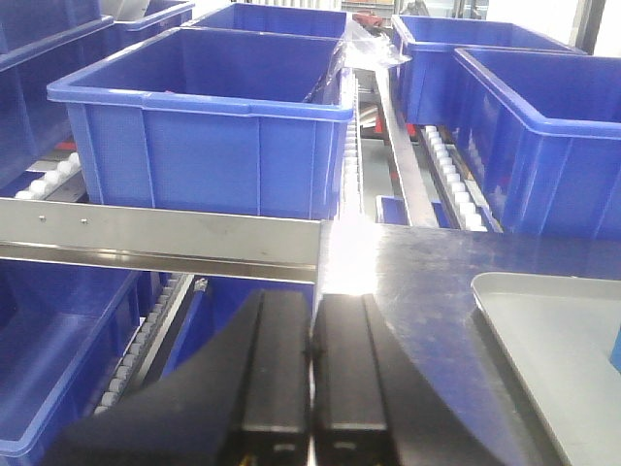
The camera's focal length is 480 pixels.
* **est. distance pixel (397, 147) to pixel (198, 241) (centimeters):** 39.8
* **depth of the shelf at (156, 236) (centimeters):** 62.0
* **estimated depth of pixel (397, 147) (centimeters):** 84.2
* **pixel (206, 252) camera depth (centimeters):** 64.6
* **real distance pixel (535, 450) to the shelf at (156, 236) (centimeters):** 47.8
